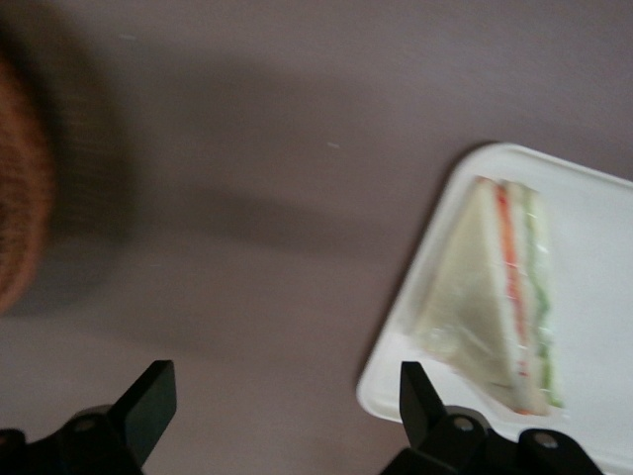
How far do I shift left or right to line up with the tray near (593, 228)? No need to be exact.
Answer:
right by 0.22 m
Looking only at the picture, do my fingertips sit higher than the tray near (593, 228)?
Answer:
no
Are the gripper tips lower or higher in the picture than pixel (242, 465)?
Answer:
higher
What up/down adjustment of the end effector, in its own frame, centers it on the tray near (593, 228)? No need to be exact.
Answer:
up by 0.04 m
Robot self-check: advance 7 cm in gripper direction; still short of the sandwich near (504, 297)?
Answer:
yes
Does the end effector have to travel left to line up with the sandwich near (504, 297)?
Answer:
no
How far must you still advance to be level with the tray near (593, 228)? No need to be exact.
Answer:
0.13 m
